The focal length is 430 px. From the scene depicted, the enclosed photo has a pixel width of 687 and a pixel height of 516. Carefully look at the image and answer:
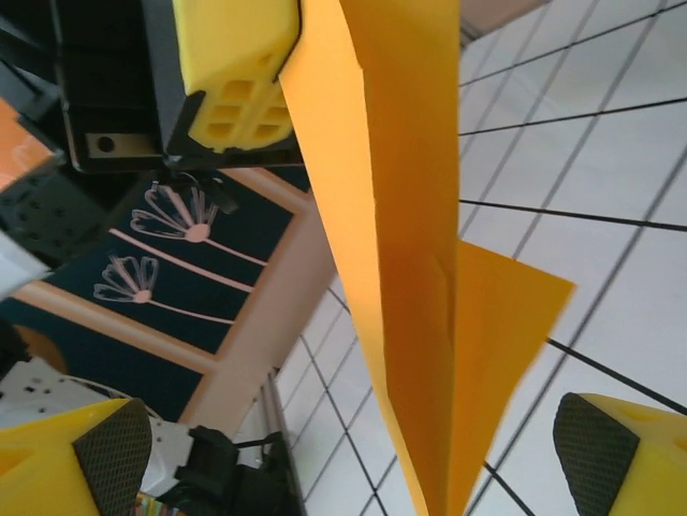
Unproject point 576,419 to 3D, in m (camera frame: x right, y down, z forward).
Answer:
(0.047, 0.031, 0.084)

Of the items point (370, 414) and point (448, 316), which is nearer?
point (448, 316)

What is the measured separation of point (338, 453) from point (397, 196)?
1.471ft

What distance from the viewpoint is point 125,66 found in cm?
16.0

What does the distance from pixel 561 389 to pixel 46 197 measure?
34.4 centimetres

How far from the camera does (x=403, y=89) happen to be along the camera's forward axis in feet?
0.298

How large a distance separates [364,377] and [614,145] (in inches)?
13.71

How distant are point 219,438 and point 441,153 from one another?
0.503 meters

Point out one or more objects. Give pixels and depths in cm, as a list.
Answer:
- paper [397, 215]: 9.6 cm

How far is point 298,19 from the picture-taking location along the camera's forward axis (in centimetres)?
11.3

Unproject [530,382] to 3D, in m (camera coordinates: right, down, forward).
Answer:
(0.135, 0.086, 0.304)

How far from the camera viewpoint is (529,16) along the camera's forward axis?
587 mm

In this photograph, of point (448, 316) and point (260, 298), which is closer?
point (448, 316)

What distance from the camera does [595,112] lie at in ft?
1.246

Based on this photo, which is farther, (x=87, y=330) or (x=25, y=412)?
(x=87, y=330)

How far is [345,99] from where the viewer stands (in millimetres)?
96

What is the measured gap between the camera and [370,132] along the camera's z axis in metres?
0.091

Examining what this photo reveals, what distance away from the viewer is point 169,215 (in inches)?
28.67
